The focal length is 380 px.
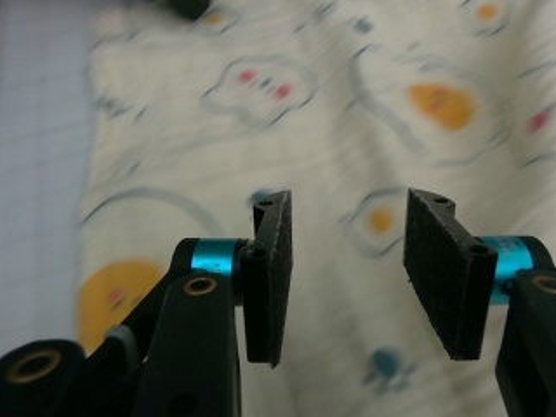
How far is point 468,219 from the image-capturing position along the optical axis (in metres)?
0.15

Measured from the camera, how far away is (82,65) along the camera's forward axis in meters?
0.22

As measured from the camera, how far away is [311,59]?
0.21 meters

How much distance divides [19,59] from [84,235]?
0.13 meters

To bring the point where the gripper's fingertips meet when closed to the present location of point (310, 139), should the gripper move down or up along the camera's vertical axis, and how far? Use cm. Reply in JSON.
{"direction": "up", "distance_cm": 4.0}

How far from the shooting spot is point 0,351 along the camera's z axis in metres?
0.14

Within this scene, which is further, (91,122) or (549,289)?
(91,122)

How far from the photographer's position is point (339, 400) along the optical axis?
127 millimetres

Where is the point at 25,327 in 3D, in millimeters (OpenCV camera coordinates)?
(-94, 44, 149)

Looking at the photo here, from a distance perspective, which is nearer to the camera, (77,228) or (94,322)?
(94,322)

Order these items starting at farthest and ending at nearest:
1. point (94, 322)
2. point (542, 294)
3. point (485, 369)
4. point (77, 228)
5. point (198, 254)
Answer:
point (77, 228) > point (94, 322) > point (485, 369) > point (198, 254) > point (542, 294)

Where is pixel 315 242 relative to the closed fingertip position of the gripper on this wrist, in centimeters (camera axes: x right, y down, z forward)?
(-0.3, 0.8, 4.5)

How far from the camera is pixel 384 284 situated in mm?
145

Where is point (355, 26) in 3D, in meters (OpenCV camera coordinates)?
(0.047, -0.109, 0.222)

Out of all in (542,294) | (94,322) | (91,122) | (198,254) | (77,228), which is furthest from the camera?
(91,122)

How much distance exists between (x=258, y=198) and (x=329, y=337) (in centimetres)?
6.6

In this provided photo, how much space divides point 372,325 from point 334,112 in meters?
0.11

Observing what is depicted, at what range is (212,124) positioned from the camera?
193 mm

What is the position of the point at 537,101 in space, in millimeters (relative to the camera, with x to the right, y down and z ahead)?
(135, -55, 184)

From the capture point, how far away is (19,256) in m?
0.16

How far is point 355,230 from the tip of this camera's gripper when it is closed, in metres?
0.05

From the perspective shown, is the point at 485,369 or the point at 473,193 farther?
the point at 473,193

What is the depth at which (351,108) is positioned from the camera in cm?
19.1

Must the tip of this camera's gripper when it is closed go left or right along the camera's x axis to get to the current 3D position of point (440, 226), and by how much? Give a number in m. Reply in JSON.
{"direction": "right", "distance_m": 0.018}

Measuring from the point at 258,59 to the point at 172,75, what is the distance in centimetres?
4.8

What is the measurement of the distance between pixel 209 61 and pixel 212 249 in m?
0.16

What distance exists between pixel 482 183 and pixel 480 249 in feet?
0.35
